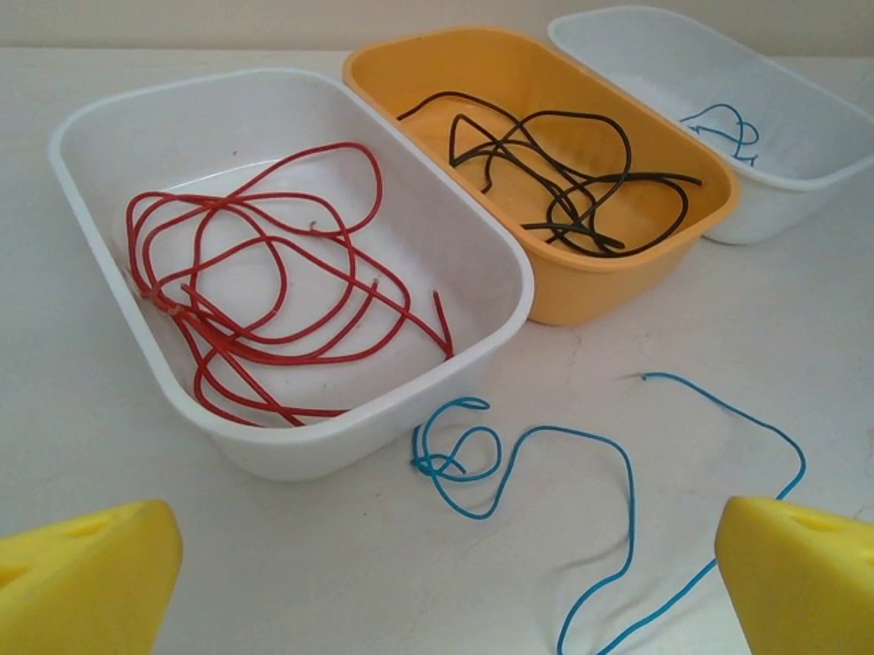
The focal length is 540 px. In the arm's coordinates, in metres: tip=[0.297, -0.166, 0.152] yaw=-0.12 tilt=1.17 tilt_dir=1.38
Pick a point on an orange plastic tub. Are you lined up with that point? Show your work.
Orange plastic tub: at (501, 67)
Going straight down, the gripper lands: below the image
Error right in the image ≈ 0.061 m
Error up in the image ≈ 0.392 m
Image right, in the arm's axes = (cos(yaw), sin(yaw)) = (cos(-0.12), sin(-0.12)) = (0.993, -0.120)
Image up, in the arm's axes = (-sin(yaw), cos(yaw)) = (0.120, 0.993)
Move = error right * image right + error up * image up = 0.061 * (0.993, -0.120) + 0.392 * (0.120, 0.993) = (0.108, 0.382) m
New position = tip + move = (0.297, -0.166) + (0.108, 0.382) = (0.405, 0.216) m
Distance to move = sqrt(0.108^2 + 0.382^2) = 0.397 m
Lined up (within 0.02 m)? 0.397 >= 0.02, so no
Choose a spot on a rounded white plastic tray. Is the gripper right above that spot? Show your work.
Rounded white plastic tray: at (198, 135)
Going straight down, the gripper lands: below the image
Error right in the image ≈ -0.136 m
Error up in the image ≈ 0.272 m
Image right, in the arm's axes = (cos(yaw), sin(yaw)) = (cos(-0.12), sin(-0.12)) = (0.993, -0.120)
Image up, in the arm's axes = (-sin(yaw), cos(yaw)) = (0.120, 0.993)
Move = error right * image right + error up * image up = -0.136 * (0.993, -0.120) + 0.272 * (0.120, 0.993) = (-0.102, 0.286) m
New position = tip + move = (0.297, -0.166) + (-0.102, 0.286) = (0.195, 0.120) m
Distance to move = sqrt((-0.102)^2 + 0.286^2) = 0.304 m
Lined up (within 0.02 m)? 0.304 >= 0.02, so no
